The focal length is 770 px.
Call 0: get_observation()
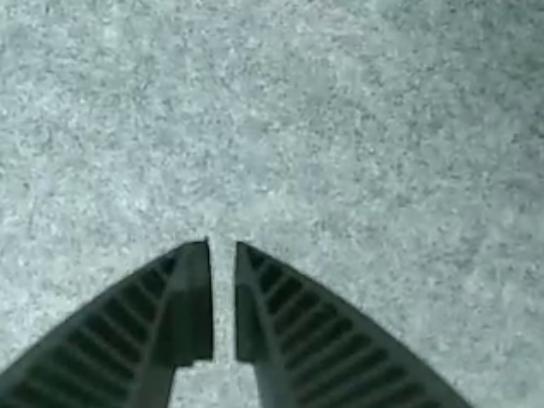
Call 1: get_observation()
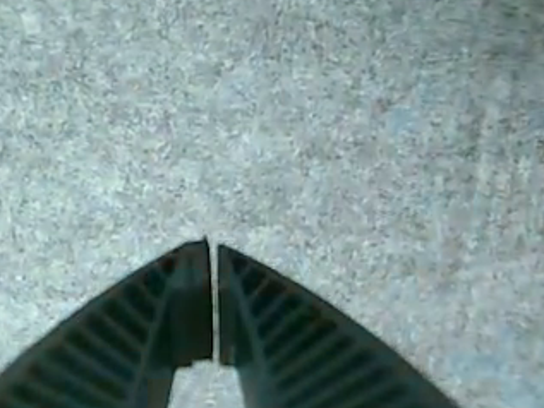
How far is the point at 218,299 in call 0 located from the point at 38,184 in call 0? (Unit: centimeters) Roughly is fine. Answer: ~7 centimetres
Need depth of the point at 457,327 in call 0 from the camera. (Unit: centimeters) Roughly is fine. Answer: Approximately 26 centimetres.
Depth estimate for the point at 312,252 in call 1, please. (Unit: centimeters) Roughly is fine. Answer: That's 25 centimetres.
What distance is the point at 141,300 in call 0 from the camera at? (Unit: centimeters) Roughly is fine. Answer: I'd say 12 centimetres.
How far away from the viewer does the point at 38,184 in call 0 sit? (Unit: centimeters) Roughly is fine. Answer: Estimated at 26 centimetres.
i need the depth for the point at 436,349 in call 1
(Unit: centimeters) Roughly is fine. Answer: That's 25 centimetres.
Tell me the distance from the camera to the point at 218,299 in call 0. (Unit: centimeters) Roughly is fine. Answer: Depth: 27 centimetres.
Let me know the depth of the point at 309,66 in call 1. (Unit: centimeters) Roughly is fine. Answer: Estimated at 23 centimetres.
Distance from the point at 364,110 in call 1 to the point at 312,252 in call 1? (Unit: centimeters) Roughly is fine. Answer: roughly 5 centimetres
